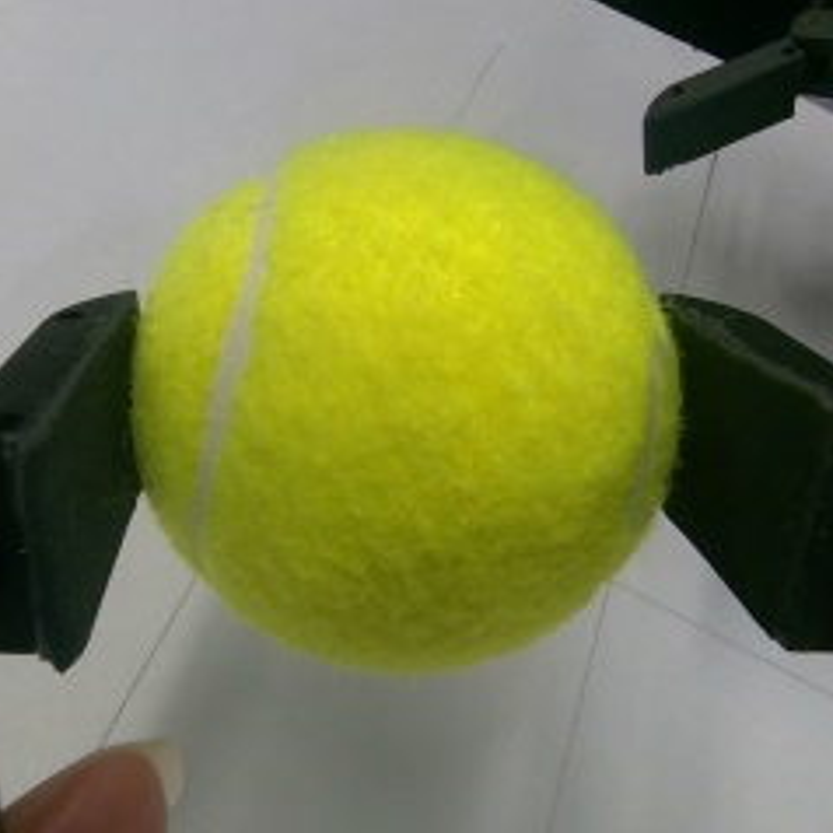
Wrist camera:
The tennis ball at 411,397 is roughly 6.0 centimeters across.
